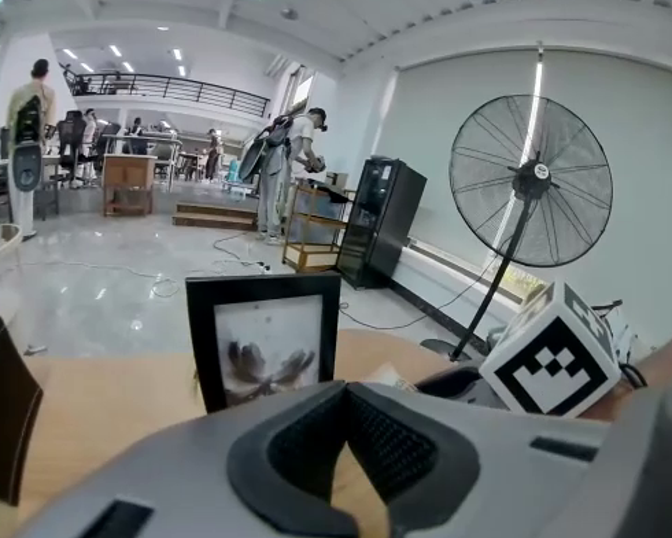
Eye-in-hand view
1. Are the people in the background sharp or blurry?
They look rather blurry and lacking in fine detail.
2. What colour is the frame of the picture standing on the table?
The picture frame is black.
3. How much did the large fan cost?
The photo can't tell me what the fan cost.
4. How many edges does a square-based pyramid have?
A square-based pyramid has eight edges.
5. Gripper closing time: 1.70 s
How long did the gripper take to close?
1.70 s
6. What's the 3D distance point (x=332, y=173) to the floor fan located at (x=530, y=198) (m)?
2.45 m
